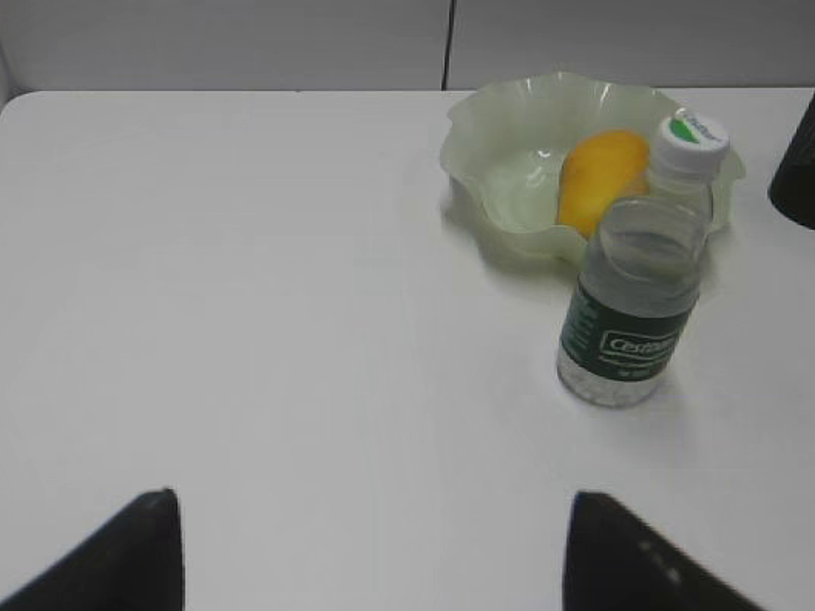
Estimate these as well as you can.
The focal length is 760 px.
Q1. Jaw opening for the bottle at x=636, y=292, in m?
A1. 0.055

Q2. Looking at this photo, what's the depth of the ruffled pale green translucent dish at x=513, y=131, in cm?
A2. 60.8

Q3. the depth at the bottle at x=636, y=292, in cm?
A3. 38.2

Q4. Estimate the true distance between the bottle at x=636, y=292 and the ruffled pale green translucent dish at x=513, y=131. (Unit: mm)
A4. 268

